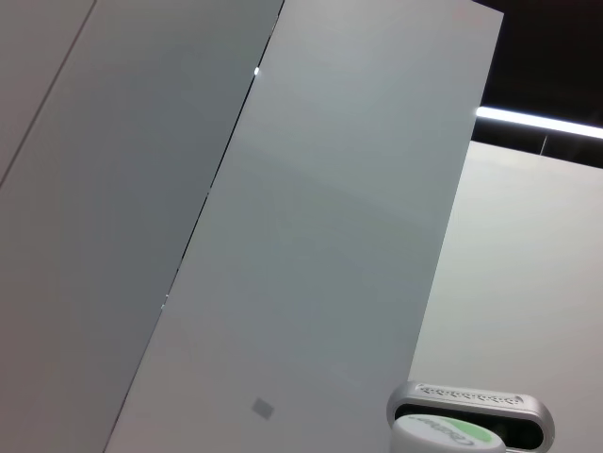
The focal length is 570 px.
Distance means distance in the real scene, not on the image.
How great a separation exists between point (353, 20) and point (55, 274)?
0.689 m

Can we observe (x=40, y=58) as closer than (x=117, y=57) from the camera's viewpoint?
Yes

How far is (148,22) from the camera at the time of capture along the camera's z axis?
68.1 centimetres

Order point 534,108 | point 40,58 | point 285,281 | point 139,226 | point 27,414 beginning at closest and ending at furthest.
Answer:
1. point 40,58
2. point 27,414
3. point 139,226
4. point 285,281
5. point 534,108

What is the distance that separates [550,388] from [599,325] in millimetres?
389

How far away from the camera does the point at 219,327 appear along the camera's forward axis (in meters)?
0.892

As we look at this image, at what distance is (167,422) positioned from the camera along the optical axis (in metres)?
0.855

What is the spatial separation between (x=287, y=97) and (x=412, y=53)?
0.236 meters

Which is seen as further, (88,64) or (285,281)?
(285,281)

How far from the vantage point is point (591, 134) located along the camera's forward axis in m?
3.598

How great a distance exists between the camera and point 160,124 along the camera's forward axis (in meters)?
0.757

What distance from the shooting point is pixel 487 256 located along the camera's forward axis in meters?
2.753

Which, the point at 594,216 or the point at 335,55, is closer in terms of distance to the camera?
the point at 335,55

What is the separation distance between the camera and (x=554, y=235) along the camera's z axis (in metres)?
2.808

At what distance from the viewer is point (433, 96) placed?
100.1 cm

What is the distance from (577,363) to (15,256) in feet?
8.499

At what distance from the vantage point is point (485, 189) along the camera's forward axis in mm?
2903

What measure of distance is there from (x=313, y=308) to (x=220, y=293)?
0.488ft

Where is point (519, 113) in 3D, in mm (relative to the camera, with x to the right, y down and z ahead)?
(1406, -724, 3631)

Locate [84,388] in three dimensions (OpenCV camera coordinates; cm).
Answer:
(-26.9, 20.3, 74.0)

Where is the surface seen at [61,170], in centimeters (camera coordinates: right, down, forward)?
(-24.0, -6.0, 59.4)

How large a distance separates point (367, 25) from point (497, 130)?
2.885 meters

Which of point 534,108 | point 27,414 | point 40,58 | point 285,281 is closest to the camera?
point 40,58
